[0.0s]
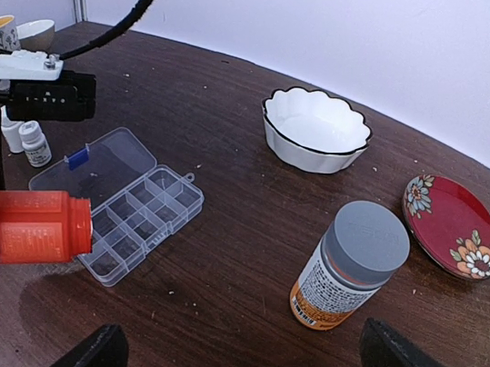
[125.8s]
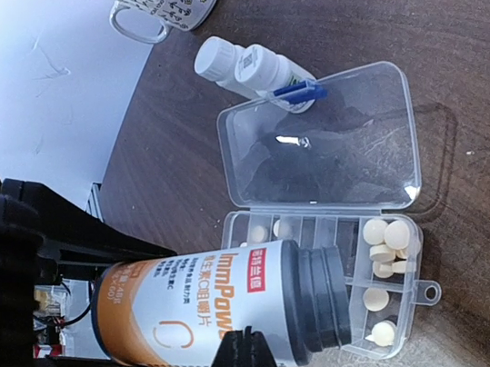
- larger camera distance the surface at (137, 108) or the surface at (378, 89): the surface at (137, 108)
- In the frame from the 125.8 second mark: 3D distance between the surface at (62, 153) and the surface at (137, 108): 22 cm
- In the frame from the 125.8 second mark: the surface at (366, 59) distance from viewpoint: 17 cm
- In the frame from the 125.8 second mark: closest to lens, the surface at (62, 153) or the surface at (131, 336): the surface at (131, 336)
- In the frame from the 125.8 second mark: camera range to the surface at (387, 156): 15 cm
